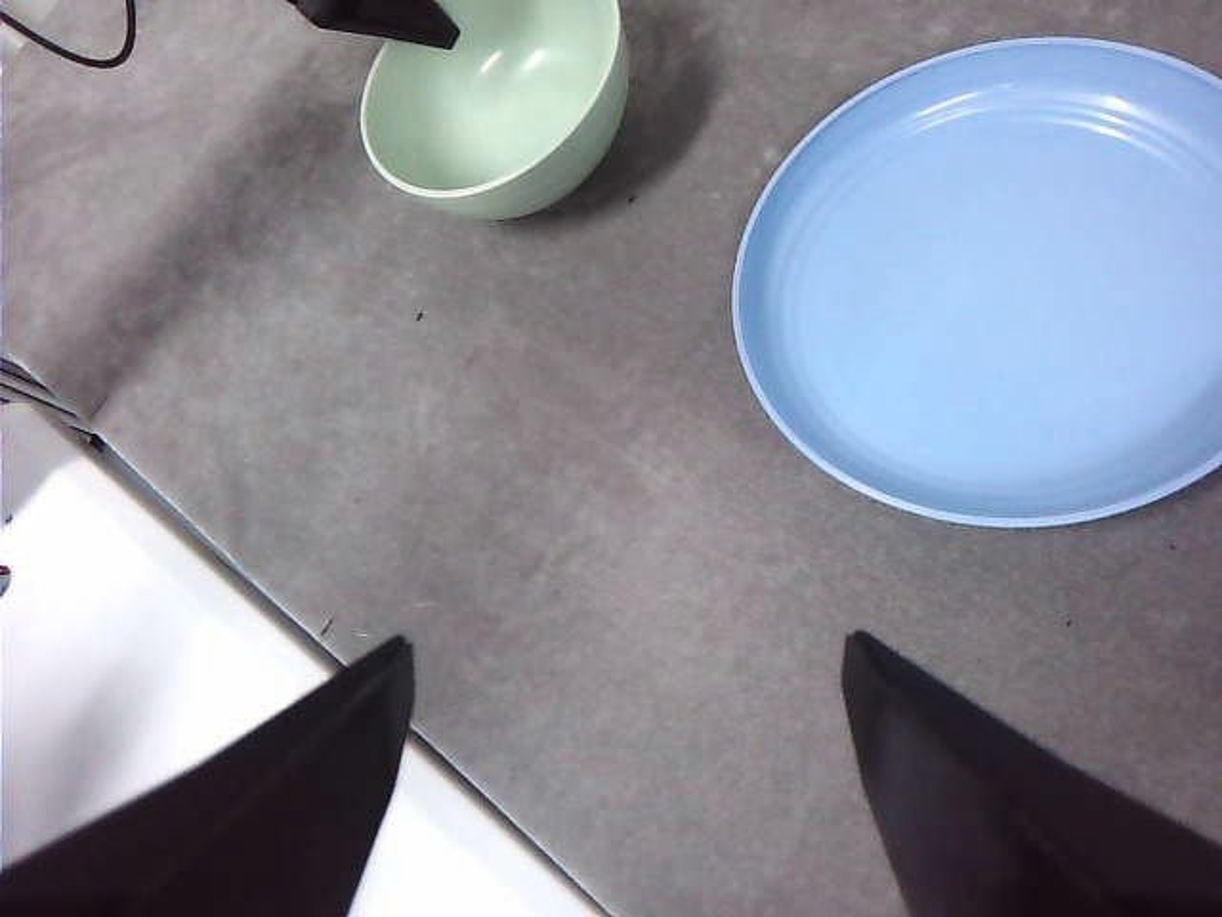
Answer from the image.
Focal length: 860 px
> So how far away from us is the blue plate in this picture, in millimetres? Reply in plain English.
Roughly 341 mm.
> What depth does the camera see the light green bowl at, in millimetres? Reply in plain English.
The camera is 462 mm from the light green bowl.
